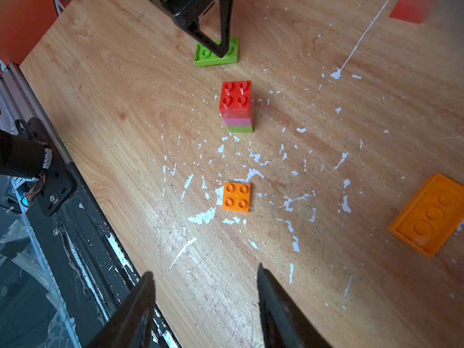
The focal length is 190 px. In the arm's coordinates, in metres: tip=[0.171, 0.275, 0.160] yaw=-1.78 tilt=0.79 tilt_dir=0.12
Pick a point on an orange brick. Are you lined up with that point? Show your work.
Orange brick: at (236, 191)
Where the gripper would land, going straight down: (245, 250)
Error right in the image: about -0.006 m
Error up in the image: about 0.064 m
Image right, in the arm's axes = (cos(yaw), sin(yaw)) = (cos(-1.78), sin(-1.78)) = (-0.208, -0.978)
Image up, in the arm's axes = (-sin(yaw), cos(yaw)) = (0.978, -0.208)
Move = error right * image right + error up * image up = -0.006 * (-0.208, -0.978) + 0.064 * (0.978, -0.208) = (0.064, -0.007) m
New position = tip + move = (0.171, 0.275) + (0.064, -0.007) = (0.235, 0.268) m
Length of the move = sqrt(0.064^2 + (-0.007)^2) = 0.064 m
Lined up (within 0.02 m)? 0.064 >= 0.02, so no
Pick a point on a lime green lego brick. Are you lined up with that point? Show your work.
Lime green lego brick: at (232, 128)
Where the gripper would land, going straight down: (245, 250)
Error right in the image: about -0.007 m
Error up in the image: about 0.139 m
Image right, in the arm's axes = (cos(yaw), sin(yaw)) = (cos(-1.78), sin(-1.78)) = (-0.208, -0.978)
Image up, in the arm's axes = (-sin(yaw), cos(yaw)) = (0.978, -0.208)
Move = error right * image right + error up * image up = -0.007 * (-0.208, -0.978) + 0.139 * (0.978, -0.208) = (0.137, -0.022) m
New position = tip + move = (0.171, 0.275) + (0.137, -0.022) = (0.308, 0.253) m
Length of the move = sqrt(0.137^2 + (-0.022)^2) = 0.139 m
Lined up (within 0.02 m)? 0.139 >= 0.02, so no
